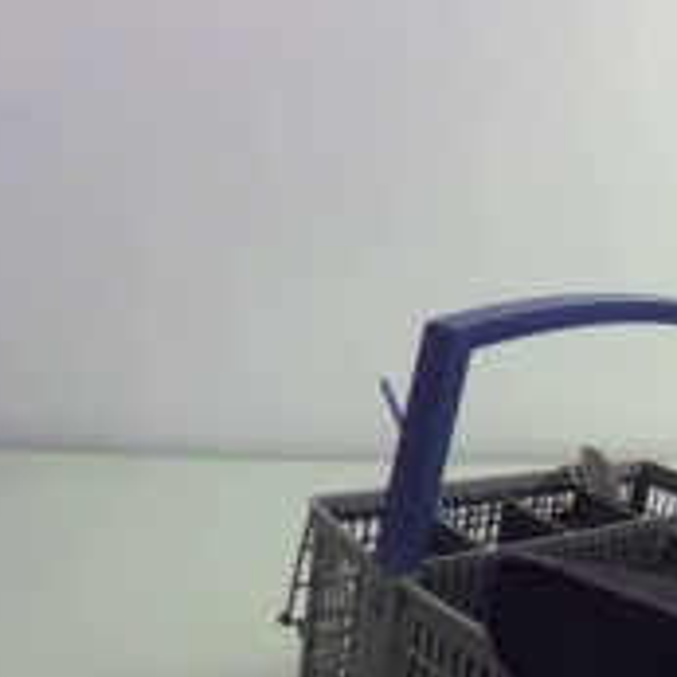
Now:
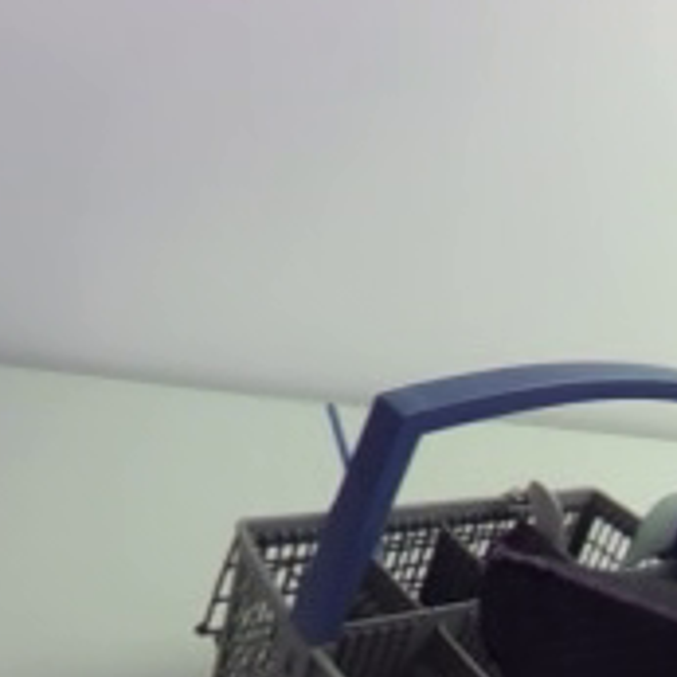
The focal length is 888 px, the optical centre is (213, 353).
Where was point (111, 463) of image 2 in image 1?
[173, 522]
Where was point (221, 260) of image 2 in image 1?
[258, 330]
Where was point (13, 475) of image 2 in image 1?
[78, 536]
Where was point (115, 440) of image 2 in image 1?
[174, 503]
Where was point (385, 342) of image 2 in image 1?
hidden
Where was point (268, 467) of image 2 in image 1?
hidden
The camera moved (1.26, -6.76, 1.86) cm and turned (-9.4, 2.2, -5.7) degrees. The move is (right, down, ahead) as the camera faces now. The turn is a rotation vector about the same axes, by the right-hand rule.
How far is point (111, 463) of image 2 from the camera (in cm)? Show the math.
In image 1: (173, 522)
Lens distortion: small
With the camera's turn undone = (173, 522) rotated by (9.4, -2.2, 5.7) degrees = (131, 368)
Shift in y = 368 − 463 = -95 px
Pixels from centre = 368 − 353 = 15 px
Depth = (focal length × move down − pixels from centre × move ahead) / shift = (888 × (-6.76) − 15 × 1.86) / (-95) = (-6002.88 − 27.9) / (-95) = -6030.78 / (-95) = 63.5 cm
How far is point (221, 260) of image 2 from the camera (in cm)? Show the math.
In image 1: (258, 330)
Lens distortion: small
With the camera's turn undone = (258, 330) rotated by (9.4, -2.2, 5.7) degrees = (234, 186)
Shift in y = 186 − 260 = -74 px
Pixels from centre = 186 − 353 = -167 px
Depth = (focal length × move down − pixels from centre × move ahead) / shift = (888 × (-6.76) − (-167) × 1.86) / (-74) = (-6002.88 − (-310.62)) / (-74) = -5692.26 / (-74) = 76.9 cm
